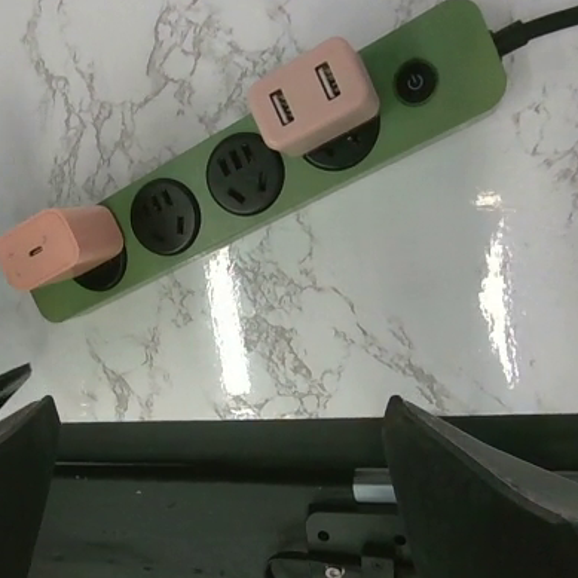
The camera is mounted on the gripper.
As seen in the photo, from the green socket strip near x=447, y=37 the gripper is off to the left.
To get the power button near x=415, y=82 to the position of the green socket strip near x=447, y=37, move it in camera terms 1.1cm right, 1.5cm up and 0.7cm back.
